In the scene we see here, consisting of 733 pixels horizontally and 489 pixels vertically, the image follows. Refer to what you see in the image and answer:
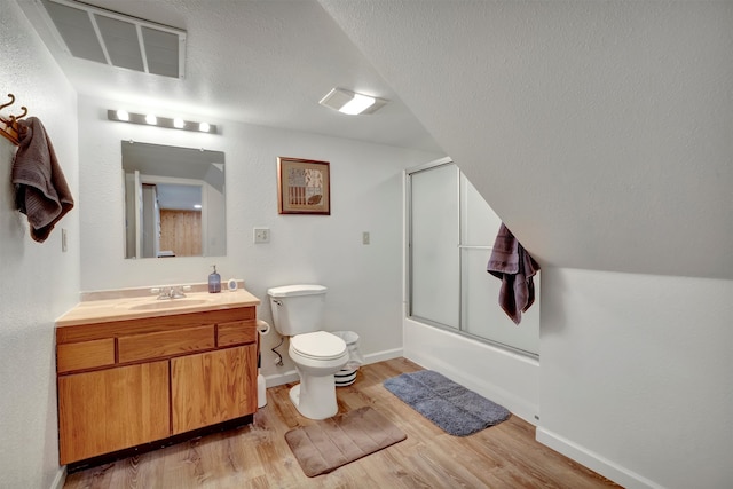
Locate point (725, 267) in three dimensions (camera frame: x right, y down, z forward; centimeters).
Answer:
(137, 9, 124)

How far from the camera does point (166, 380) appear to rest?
1823 millimetres

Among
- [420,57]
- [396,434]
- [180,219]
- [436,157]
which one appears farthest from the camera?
[436,157]

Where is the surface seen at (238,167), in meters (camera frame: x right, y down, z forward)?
(-0.99, -0.59, 2.52)

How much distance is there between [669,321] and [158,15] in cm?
252

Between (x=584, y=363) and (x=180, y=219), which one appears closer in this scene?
(x=584, y=363)

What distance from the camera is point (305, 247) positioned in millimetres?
2795

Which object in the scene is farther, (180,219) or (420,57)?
(180,219)

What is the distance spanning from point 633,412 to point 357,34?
206 centimetres

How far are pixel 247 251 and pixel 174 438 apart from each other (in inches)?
50.2

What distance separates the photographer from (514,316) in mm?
1961

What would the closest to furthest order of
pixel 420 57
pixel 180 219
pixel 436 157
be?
pixel 420 57 < pixel 180 219 < pixel 436 157

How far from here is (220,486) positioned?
159 cm

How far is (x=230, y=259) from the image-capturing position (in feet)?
8.21

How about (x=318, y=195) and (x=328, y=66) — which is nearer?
(x=328, y=66)

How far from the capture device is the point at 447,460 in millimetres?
1768

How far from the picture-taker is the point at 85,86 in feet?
6.32

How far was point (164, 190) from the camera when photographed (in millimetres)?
2303

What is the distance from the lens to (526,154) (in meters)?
1.30

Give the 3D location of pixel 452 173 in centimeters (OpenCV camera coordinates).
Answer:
(73, -60, 277)

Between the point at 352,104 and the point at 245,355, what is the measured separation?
68.5 inches

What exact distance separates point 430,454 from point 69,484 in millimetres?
1834

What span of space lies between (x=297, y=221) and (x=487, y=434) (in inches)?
80.3
